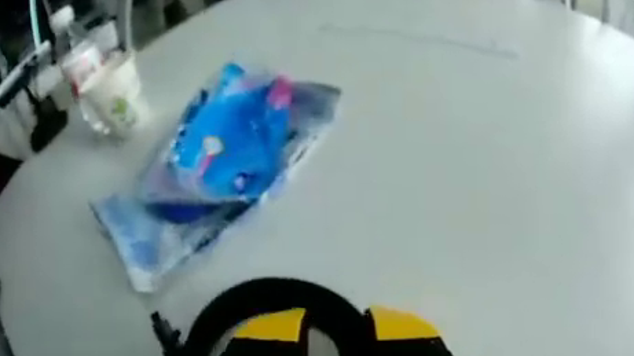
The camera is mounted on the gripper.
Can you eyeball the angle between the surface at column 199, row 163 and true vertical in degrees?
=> 26°
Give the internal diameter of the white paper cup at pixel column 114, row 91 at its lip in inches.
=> 2.4 inches
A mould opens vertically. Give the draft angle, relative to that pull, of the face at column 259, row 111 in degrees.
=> 80°
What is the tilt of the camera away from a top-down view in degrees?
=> 42°
